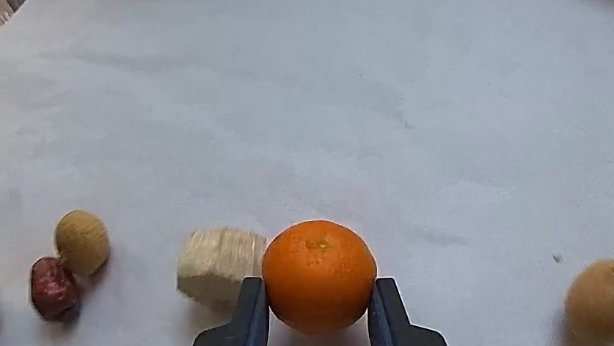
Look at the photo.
> Which way would you flick the small brown fruit at 605,294, right or left from the camera's view, to widen its gap to the small orange at 315,267?
right
> If someone who confuses left with right were asked to point at the object on the left here, which would they point at, the small orange at 315,267 or the small brown fruit at 605,294?
the small brown fruit
